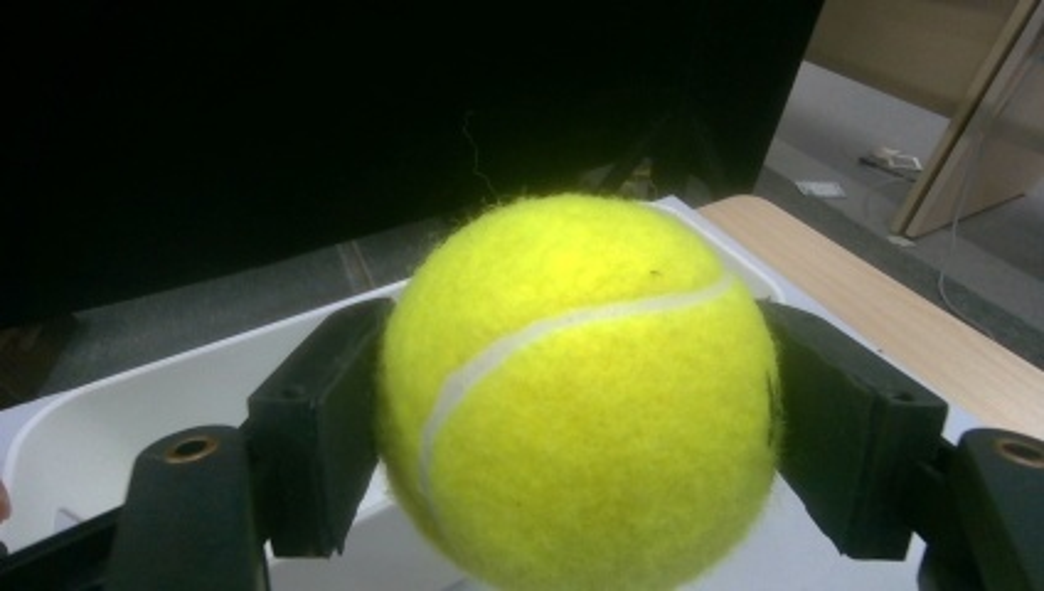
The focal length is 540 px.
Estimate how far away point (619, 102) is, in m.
1.320
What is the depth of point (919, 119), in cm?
207.7
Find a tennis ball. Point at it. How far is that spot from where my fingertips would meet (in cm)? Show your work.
Where the fingertips would meet: at (563, 326), depth ≈ 11.2 cm
Tennis ball: at (577, 402), depth ≈ 6.9 cm
Forward = object depth - fingertip depth = 6.9 - 11.2 = -4.3 cm
Right of the fingertips ≈ -0.2 cm
Down from the fingertips ≈ 0.7 cm
Distance = √(forward² + right² + down²) = √((-4.3)² + (-0.2)² + 0.7²) = 4.4 cm
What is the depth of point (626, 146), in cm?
143.2
